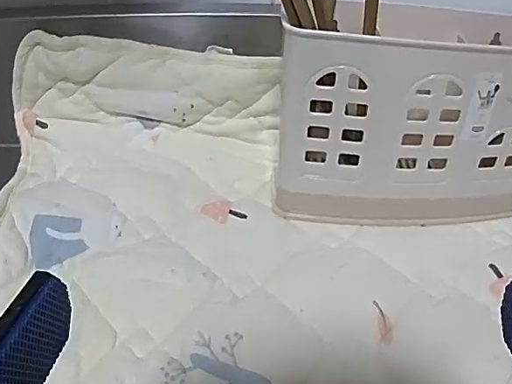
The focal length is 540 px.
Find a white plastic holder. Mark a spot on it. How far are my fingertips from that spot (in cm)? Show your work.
Where the fingertips would meet: at (284, 266), depth: about 13.1 cm
White plastic holder: at (413, 122), depth: about 34.0 cm
Ahead = object depth - fingertip depth = 34.0 - 13.1 = 20.9 cm
Right of the fingertips: about 8.2 cm
Down from the fingertips: about -3.6 cm
Total distance = sqrt(ahead^2 + right^2 + down^2) = sqrt(20.9^2 + 8.2^2 + (-3.6)^2) = 22.7 cm
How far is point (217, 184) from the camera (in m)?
0.404
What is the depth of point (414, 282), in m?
0.333
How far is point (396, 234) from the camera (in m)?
0.373
